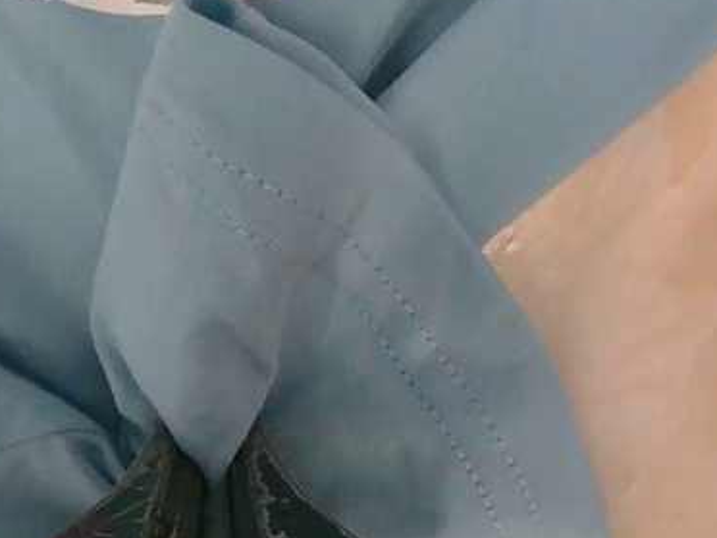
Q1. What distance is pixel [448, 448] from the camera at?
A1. Approx. 14.7 centimeters.

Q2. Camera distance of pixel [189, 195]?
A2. Approx. 12.5 centimeters.

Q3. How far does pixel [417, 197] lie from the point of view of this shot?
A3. Approx. 13.1 centimeters.

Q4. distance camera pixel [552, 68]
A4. Approx. 13.0 centimeters.

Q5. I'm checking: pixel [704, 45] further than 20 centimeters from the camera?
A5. No.

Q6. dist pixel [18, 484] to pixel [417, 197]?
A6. Approx. 8.8 centimeters.

